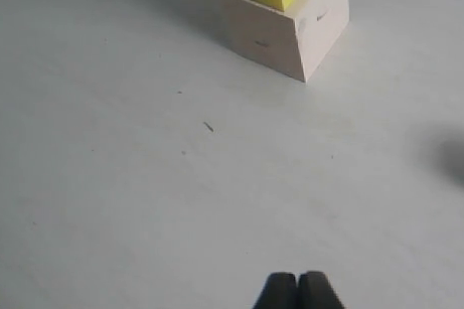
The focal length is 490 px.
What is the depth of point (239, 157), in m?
0.425
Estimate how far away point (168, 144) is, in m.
0.443
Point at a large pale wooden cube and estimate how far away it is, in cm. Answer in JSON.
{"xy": [289, 40], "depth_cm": 40.8}
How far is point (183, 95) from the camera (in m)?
0.466
